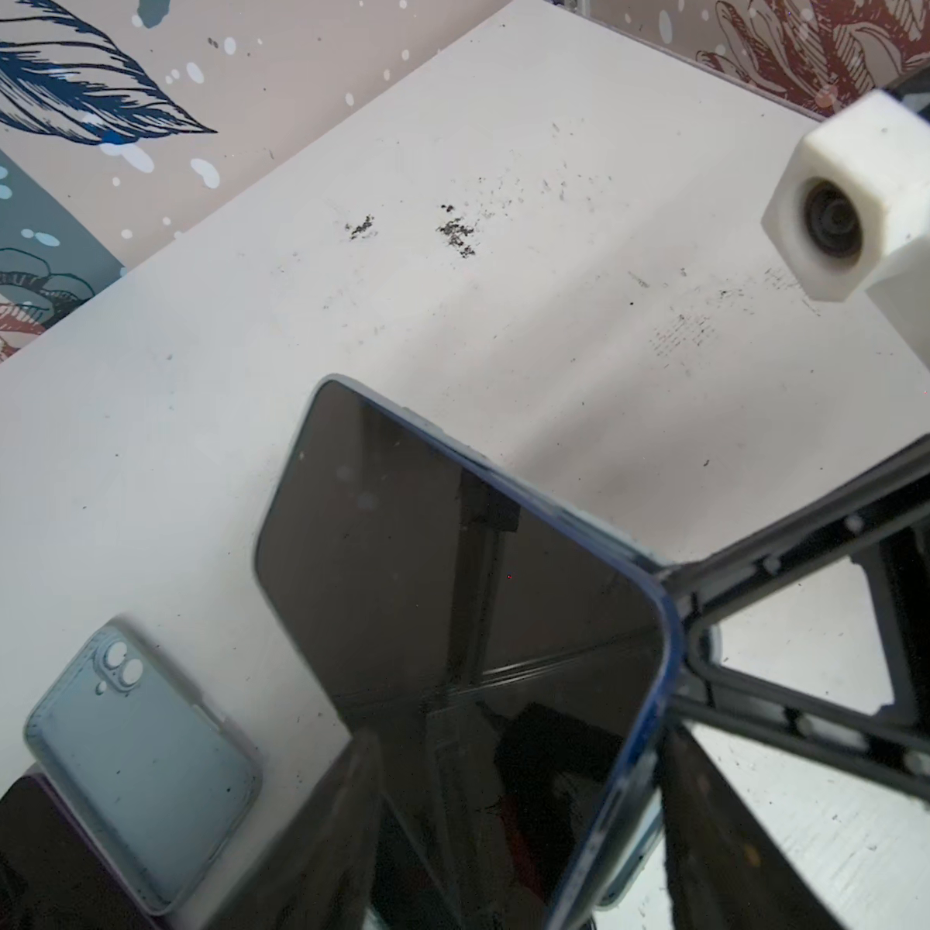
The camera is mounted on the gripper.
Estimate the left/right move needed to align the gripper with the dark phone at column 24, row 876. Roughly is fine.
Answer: left: 262 millimeters
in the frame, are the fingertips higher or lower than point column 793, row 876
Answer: higher
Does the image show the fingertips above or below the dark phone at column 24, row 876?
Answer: above
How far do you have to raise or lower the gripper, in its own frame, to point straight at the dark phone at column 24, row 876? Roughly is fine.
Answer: down: 229 millimeters
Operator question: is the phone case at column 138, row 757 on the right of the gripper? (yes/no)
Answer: no
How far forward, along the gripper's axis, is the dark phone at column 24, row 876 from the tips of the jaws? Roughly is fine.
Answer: 98 millimeters
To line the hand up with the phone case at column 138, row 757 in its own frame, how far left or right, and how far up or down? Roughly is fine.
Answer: left: 218 millimeters; down: 198 millimeters
